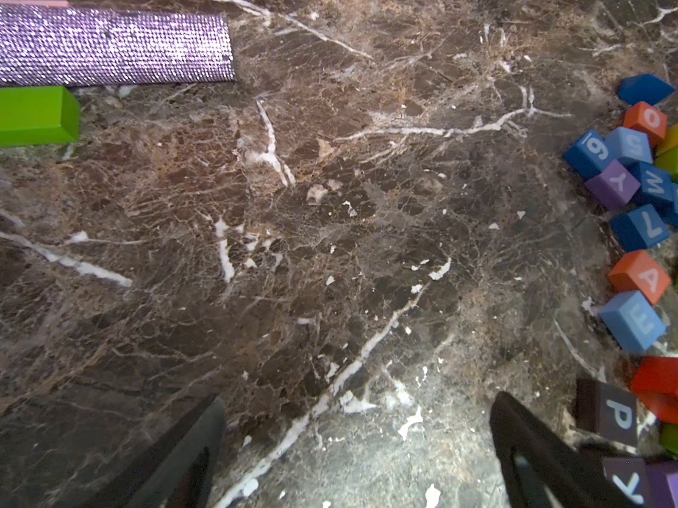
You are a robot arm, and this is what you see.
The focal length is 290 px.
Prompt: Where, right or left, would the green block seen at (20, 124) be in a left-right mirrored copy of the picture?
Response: Right.

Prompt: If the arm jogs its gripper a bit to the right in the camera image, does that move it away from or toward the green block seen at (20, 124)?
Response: Away from.

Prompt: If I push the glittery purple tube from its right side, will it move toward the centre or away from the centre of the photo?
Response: Away from the centre.

